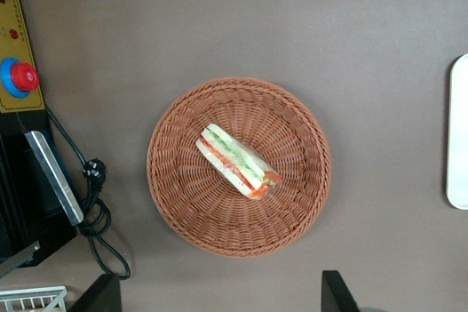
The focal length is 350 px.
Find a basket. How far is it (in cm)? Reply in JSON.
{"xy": [179, 201], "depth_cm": 58.7}
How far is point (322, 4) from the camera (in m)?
0.543
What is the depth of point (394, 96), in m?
0.572
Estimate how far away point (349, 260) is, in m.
0.636
